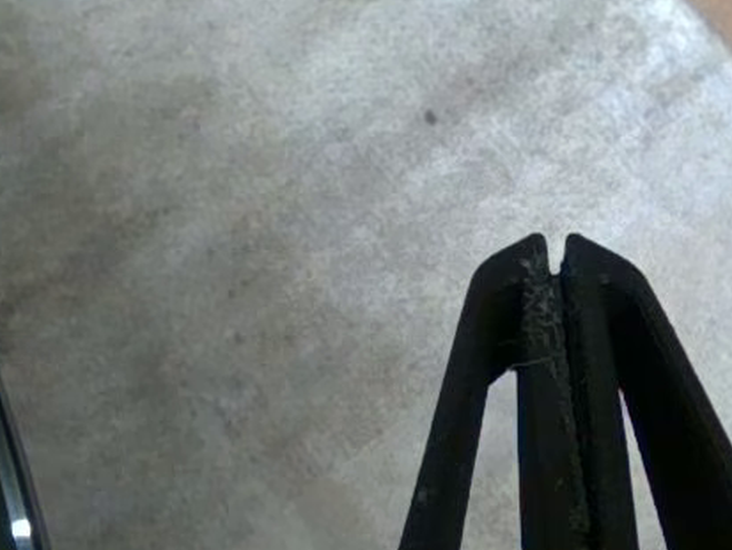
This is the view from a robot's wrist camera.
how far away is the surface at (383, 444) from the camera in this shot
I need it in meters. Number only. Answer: 0.735
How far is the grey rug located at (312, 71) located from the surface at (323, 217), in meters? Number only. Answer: 0.109
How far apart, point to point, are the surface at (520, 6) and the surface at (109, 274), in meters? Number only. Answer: 0.341
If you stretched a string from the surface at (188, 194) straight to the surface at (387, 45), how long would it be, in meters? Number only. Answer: 0.174
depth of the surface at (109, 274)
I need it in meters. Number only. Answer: 0.790
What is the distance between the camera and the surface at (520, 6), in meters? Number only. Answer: 0.822
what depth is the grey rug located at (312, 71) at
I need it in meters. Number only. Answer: 0.822
